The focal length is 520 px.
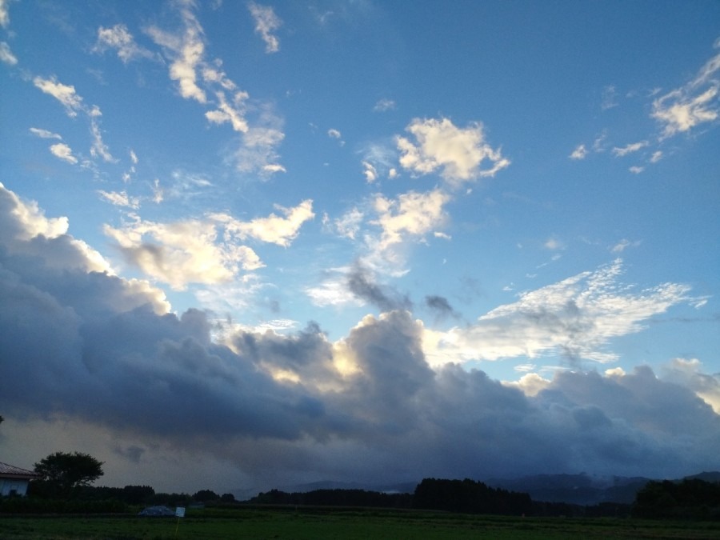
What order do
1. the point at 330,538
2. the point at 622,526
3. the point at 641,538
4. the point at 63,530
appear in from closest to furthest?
the point at 63,530
the point at 330,538
the point at 641,538
the point at 622,526

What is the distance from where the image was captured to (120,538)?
1236 inches

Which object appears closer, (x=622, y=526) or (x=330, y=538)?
(x=330, y=538)

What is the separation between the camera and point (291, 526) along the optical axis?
56.4 meters

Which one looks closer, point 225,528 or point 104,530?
point 104,530

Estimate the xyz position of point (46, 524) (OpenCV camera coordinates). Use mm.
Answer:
(-24218, 19621, 40344)

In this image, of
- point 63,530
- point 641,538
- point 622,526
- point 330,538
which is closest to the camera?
point 63,530

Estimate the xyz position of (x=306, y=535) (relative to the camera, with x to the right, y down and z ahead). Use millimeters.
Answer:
(-4332, 21627, 42594)

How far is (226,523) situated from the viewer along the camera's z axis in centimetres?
5697

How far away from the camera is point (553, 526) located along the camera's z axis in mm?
78250

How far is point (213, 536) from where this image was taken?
36.6m

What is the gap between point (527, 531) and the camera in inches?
2564

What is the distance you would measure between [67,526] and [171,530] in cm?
756

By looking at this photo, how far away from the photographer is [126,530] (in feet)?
125

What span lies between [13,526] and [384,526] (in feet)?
136

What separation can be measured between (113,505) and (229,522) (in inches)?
722

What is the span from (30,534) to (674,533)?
66226 millimetres

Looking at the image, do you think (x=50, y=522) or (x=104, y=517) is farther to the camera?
(x=104, y=517)

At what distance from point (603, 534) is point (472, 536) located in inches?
661

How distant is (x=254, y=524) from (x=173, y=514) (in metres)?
21.2

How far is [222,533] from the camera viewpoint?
133 ft

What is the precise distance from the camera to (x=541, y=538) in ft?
167

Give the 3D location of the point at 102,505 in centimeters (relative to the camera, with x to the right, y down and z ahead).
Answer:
(-3273, 2993, 6656)
